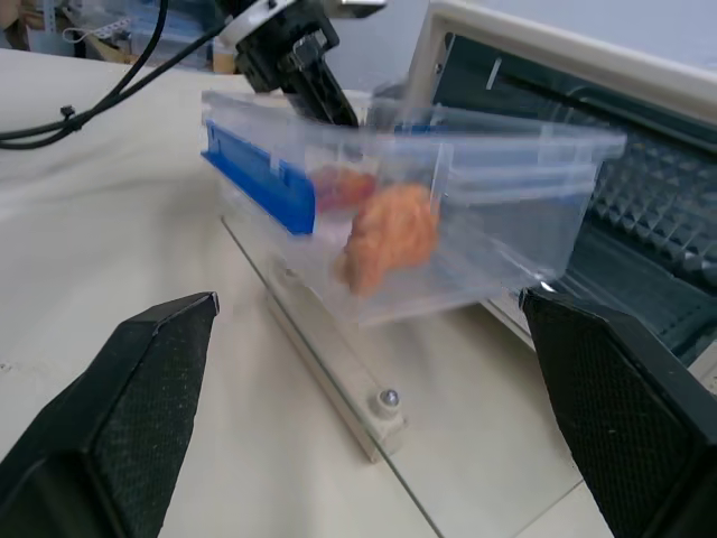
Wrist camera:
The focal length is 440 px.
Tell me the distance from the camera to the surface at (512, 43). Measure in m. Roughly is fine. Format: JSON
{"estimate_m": 0.28}
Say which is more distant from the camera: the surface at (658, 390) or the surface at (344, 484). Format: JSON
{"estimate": "surface at (344, 484)"}
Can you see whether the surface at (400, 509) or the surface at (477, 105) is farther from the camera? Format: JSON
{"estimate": "surface at (477, 105)"}
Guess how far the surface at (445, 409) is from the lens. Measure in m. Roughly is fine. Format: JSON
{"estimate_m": 0.24}
